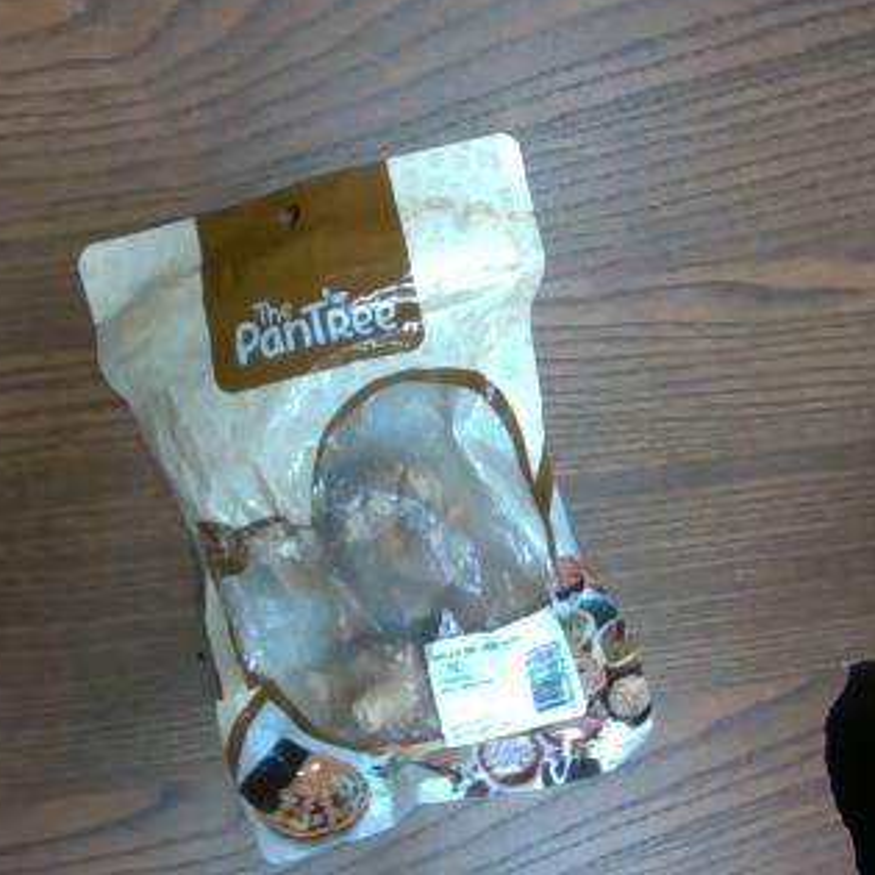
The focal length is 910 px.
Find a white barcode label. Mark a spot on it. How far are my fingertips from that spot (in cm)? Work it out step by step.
Where the fingertips would meet: pixel (395, 695), depth ≈ 9.5 cm
White barcode label: pixel (501, 670), depth ≈ 30.1 cm
Forward = object depth - fingertip depth = 30.1 - 9.5 = 20.6 cm
Right of the fingertips ≈ 3.3 cm
Down from the fingertips ≈ 6.5 cm
Straight-line distance = sqrt(forward^2 + right^2 + down^2) = sqrt(20.6^2 + 3.3^2 + 6.5^2) = 21.9 cm
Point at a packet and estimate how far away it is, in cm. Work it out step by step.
Pixel: (318, 351)
Edge pixels: (291, 188), (462, 798)
Size in the image = sqrt((462 - 291)^2 + (798 - 188)^2) = 634 px
Real size ≈ 21.7 cm
Depth = focal length * real size / size in the image = 910 * 21.7 / 634 = 31.1 cm
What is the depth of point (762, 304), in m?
0.342
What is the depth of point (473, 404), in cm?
30.8
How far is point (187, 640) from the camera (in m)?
0.329
